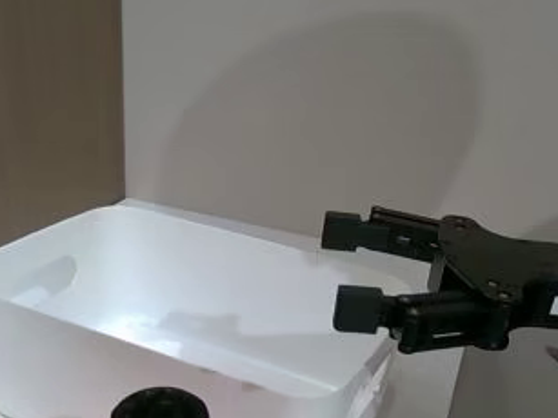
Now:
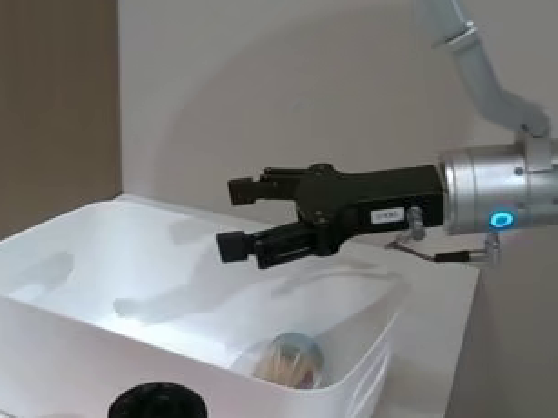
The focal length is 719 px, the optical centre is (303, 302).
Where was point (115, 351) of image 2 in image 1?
[119, 357]
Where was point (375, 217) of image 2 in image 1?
moved
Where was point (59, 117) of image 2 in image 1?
[62, 122]
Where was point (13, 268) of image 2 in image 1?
[16, 272]
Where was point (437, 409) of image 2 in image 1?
[438, 414]
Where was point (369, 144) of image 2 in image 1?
[371, 149]
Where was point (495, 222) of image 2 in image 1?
moved
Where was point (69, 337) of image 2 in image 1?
[72, 341]
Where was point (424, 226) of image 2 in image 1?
moved
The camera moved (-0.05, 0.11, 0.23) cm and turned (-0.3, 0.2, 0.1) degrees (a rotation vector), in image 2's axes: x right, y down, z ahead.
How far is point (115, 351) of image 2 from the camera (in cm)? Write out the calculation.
In image 1: (119, 357)
Lens distortion: small
Without the rotation = (119, 357) rotated by (0.3, -0.2, -0.1) degrees = (116, 354)
Parallax in y = 354 − 351 = 3 px, too small to triangulate
Depth by eye ≈ 45.4 cm
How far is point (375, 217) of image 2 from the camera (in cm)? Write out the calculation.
In image 1: it moved, so can't triangulate
Depth by eye ≈ 46.6 cm
